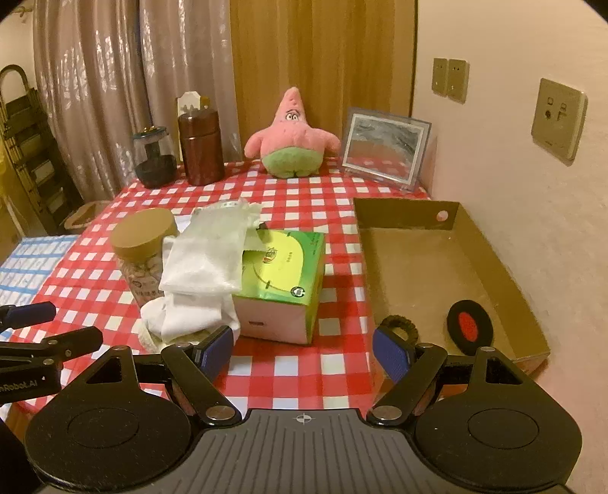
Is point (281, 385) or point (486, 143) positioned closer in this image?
point (281, 385)

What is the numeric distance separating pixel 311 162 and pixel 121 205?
516 mm

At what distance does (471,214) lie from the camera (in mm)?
450

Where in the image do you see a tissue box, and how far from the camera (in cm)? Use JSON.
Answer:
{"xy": [283, 281], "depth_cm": 30.1}

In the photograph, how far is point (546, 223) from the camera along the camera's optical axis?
0.254 meters

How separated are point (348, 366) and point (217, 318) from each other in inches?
6.15

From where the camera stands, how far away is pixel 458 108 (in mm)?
443

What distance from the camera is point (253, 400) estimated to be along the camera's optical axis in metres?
0.278

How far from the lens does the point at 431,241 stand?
1.575 ft

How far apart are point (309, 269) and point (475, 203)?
342mm

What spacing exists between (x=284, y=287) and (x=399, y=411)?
0.239 meters

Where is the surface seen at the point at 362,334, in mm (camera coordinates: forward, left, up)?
(342, -73, -90)

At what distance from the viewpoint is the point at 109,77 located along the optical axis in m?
1.195

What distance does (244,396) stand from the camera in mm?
282

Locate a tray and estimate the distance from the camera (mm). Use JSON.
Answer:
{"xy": [483, 266], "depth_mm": 389}

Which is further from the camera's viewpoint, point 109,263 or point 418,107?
point 418,107

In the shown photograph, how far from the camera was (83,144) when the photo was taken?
4.863ft

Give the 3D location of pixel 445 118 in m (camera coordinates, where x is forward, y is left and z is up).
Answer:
(0.508, -0.311, 0.318)

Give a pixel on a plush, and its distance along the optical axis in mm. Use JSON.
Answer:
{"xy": [291, 139], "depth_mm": 628}

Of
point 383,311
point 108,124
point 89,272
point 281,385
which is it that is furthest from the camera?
point 108,124
